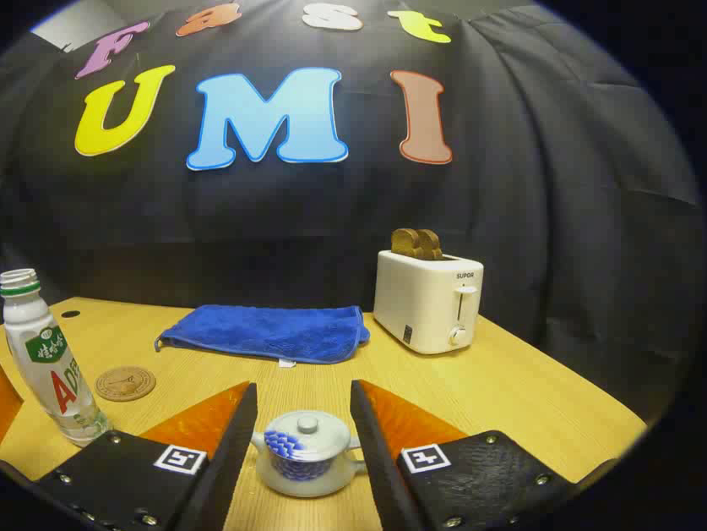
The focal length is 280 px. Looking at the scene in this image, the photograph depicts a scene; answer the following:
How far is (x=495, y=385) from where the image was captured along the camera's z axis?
317 millimetres

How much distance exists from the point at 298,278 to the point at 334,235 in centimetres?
14.1

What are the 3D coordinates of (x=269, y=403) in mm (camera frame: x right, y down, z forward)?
(-93, 188, 273)

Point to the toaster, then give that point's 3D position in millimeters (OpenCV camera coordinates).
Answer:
[429,302], at (120, 63, 408)

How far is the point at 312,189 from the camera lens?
1.911ft

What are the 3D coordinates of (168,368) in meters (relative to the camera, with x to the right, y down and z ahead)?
(-0.266, 0.176, 0.305)

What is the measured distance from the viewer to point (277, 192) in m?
0.566

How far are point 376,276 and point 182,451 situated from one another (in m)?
0.613

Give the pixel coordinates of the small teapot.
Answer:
(306, 464)

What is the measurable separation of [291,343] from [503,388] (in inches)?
13.28

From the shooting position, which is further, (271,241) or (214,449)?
(271,241)

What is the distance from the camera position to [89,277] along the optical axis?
48.4 centimetres

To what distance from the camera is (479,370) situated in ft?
1.190

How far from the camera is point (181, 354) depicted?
355 millimetres

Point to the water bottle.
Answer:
(47, 364)

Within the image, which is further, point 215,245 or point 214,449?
point 215,245

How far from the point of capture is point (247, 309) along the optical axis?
1.745ft

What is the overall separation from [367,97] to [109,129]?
686 mm

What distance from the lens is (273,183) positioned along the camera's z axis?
560 mm

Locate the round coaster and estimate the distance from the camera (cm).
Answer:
[125, 382], 22.9 cm

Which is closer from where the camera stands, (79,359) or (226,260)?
(79,359)
